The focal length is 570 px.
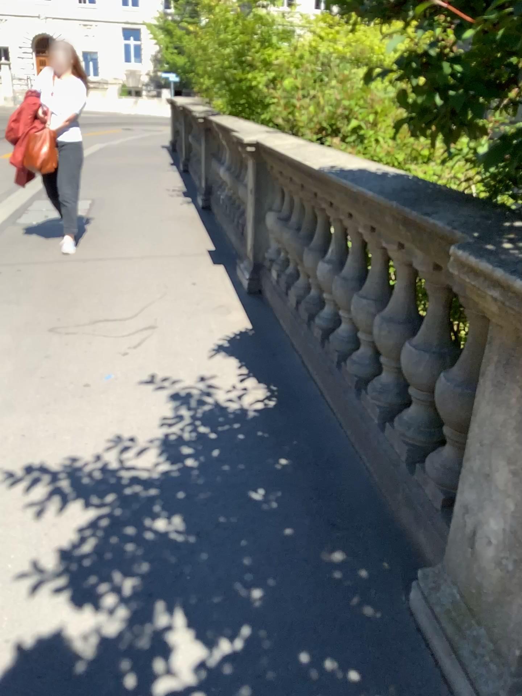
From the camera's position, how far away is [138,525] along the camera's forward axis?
76.4 inches

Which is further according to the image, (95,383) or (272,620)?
(95,383)

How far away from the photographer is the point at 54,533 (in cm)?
190

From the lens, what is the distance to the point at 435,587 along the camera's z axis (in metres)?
1.52

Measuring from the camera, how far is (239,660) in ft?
4.87

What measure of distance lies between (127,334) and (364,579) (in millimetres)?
2142

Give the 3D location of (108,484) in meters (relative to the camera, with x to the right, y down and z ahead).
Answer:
(-0.58, 0.52, 2.13)

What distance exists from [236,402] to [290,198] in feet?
4.35

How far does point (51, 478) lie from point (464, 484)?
1.52 meters

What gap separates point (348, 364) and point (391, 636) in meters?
1.22

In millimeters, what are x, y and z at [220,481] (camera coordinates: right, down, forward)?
(-159, 515, 2166)

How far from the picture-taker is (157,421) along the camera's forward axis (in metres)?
2.54

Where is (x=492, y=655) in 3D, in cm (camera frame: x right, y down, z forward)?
(52, 70, 130)

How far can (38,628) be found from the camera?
1568 millimetres

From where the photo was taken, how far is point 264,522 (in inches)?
77.5

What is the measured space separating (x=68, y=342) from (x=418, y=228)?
232 centimetres

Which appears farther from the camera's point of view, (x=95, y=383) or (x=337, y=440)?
(x=95, y=383)

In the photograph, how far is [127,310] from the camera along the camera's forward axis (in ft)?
12.3

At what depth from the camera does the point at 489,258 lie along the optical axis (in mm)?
1157

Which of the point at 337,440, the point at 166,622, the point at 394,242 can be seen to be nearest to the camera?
the point at 166,622

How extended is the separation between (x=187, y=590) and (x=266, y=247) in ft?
8.76

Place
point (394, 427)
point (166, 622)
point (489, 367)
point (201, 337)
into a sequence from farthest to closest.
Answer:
1. point (201, 337)
2. point (394, 427)
3. point (166, 622)
4. point (489, 367)

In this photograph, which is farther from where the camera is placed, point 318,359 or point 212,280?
point 212,280
